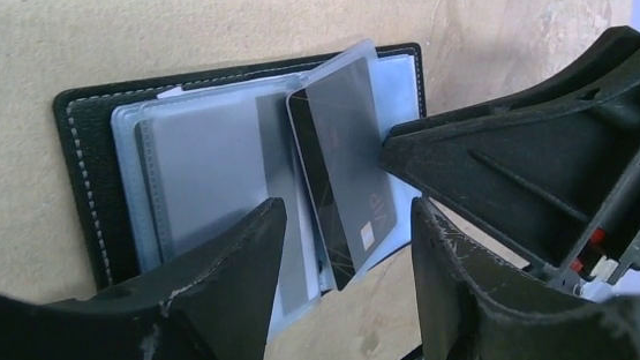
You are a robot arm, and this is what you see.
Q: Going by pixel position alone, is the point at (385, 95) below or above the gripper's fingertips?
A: The point at (385, 95) appears above the gripper's fingertips in the picture.
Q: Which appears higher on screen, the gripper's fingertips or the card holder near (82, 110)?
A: The card holder near (82, 110) is higher in the camera image.
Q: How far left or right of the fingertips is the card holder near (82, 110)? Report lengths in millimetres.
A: Looks like 68 mm left.
